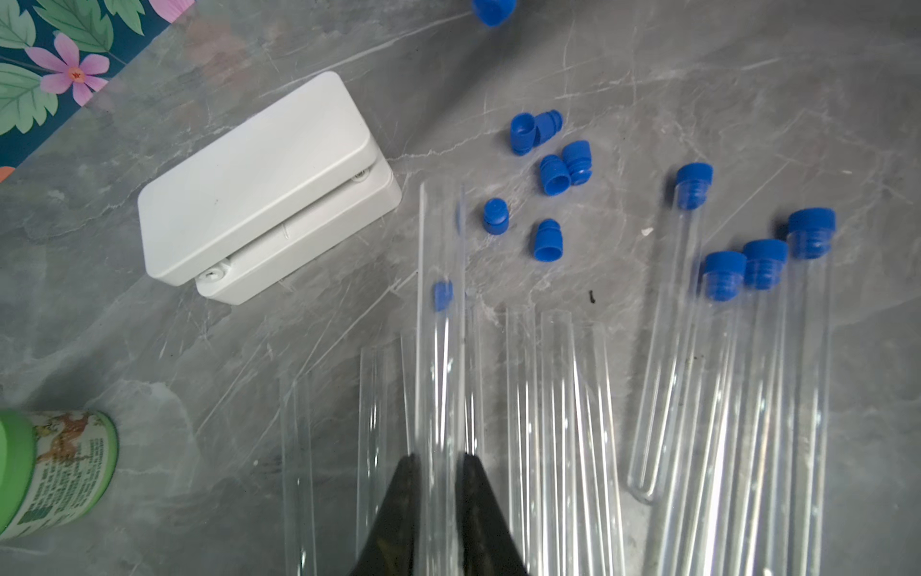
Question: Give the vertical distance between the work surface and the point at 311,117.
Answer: 5.4 centimetres

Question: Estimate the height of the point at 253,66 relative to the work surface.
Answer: 0.0 centimetres

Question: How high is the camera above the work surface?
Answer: 18.2 centimetres

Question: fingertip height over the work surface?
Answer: 7.8 centimetres

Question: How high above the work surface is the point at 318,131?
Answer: 5.5 centimetres

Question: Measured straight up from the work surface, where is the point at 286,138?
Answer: 5.4 centimetres

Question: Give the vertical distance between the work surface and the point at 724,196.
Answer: 0.0 centimetres

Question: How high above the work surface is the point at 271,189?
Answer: 5.5 centimetres

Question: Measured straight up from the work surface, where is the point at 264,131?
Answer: 5.4 centimetres

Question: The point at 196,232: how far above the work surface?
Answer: 5.5 centimetres

